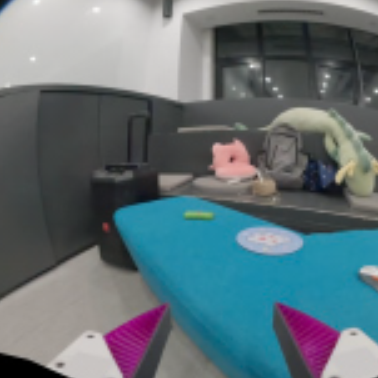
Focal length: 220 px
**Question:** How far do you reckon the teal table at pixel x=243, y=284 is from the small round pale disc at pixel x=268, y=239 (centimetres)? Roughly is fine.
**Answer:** 25 cm

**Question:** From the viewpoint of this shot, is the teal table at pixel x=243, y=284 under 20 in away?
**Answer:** yes

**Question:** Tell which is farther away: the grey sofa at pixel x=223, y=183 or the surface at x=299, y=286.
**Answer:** the grey sofa at pixel x=223, y=183

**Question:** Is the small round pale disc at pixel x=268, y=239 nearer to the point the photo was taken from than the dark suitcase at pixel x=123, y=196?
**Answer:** yes

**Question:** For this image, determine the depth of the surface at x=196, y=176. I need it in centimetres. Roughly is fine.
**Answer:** 183 cm

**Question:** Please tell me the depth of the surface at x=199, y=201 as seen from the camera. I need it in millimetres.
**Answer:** 1094 mm

